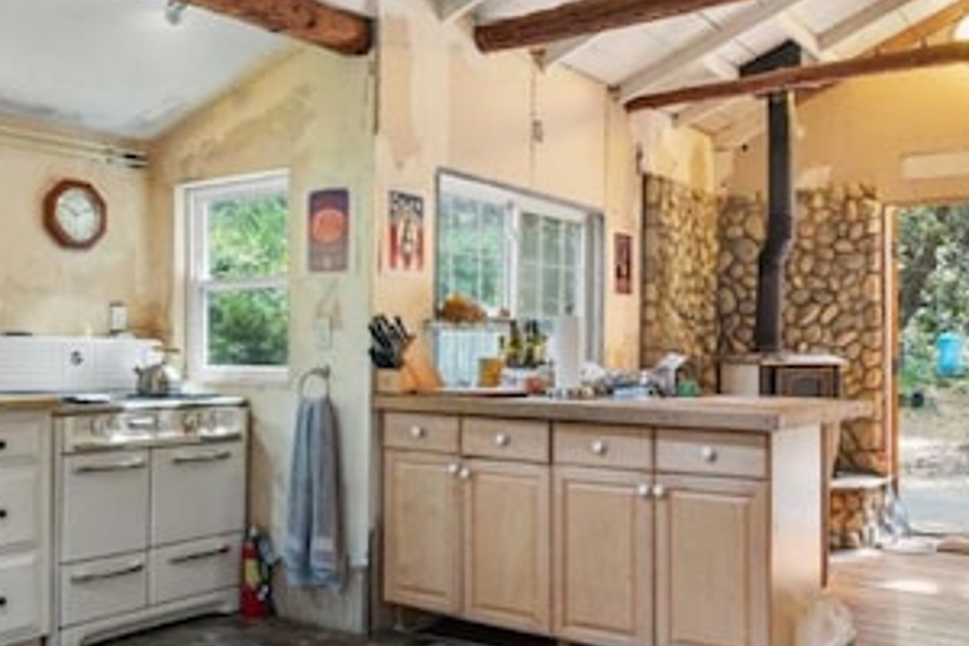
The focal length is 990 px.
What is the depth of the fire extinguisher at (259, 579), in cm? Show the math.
Edges: (257, 528), (257, 619)
Actual size ~ 38.8 cm
Size in the image = 619 - 528 = 91 px
Distance from the camera = focal length * actual size / size in the image = 990 * 38.8 / 91 = 422.1 cm
